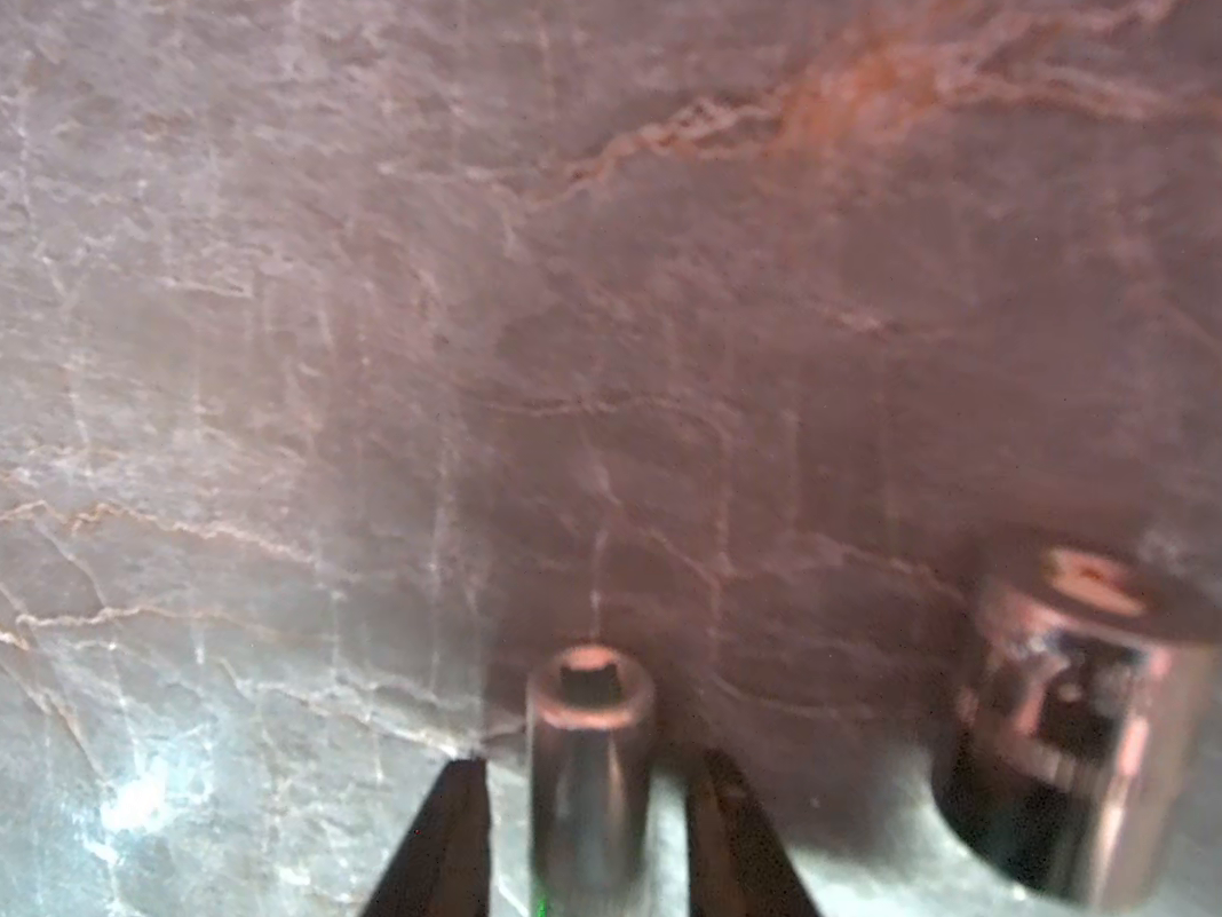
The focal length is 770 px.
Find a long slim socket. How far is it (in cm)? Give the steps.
Location: (586, 688)
Edge pixels: (530, 856), (647, 856)
Size in the image = 647 - 530 = 117 px
Actual size: about 1.3 cm
Depth = focal length * actual size / size in the image = 770 * 1.3 / 117 = 8.6 cm
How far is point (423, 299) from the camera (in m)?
0.093
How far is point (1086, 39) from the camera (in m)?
0.070
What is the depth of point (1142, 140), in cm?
7.0
